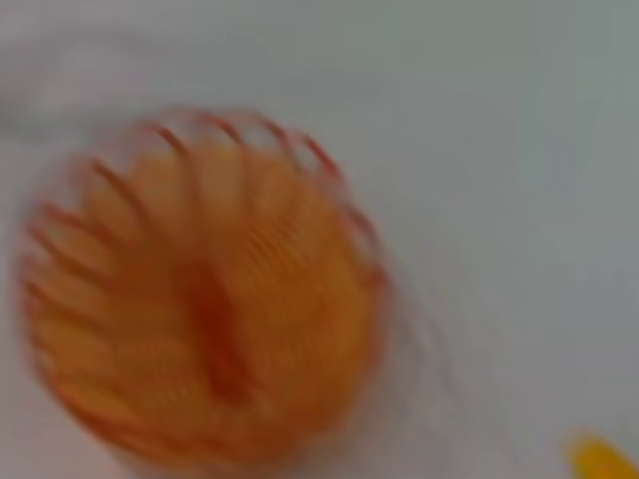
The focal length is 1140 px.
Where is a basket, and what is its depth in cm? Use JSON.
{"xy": [206, 283], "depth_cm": 46.8}
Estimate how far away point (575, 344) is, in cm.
43.1
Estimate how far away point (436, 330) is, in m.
0.441
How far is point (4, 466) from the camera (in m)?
0.402
